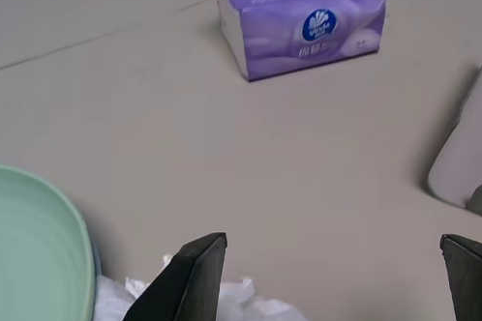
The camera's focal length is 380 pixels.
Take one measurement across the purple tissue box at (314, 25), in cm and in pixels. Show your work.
Physical span: about 13.3 cm
Edges: (221, 25), (382, 25)
Span in pixels = 382 - 221 = 161 px
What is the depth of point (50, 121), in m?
0.28
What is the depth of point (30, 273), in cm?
18.2
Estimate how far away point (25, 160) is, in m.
0.25
